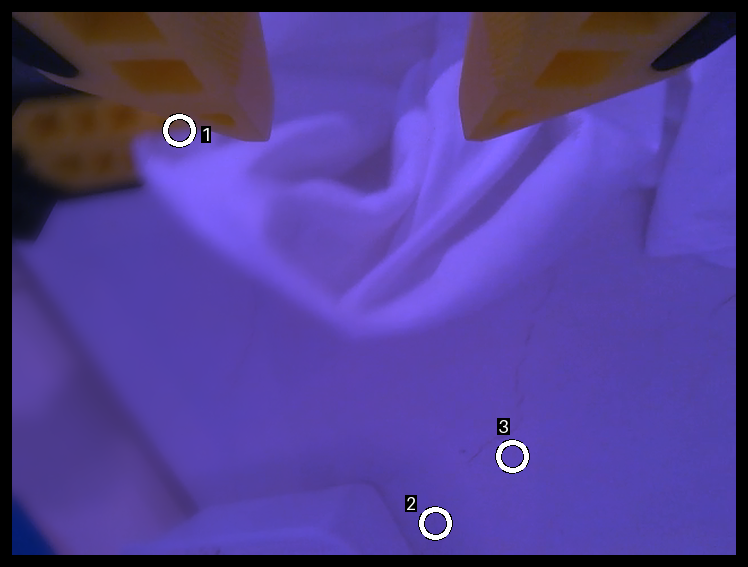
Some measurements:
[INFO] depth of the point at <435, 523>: 439 millimeters.
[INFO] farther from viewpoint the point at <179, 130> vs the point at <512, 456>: The point at <512, 456>.
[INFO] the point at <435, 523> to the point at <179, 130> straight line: 425 millimeters.
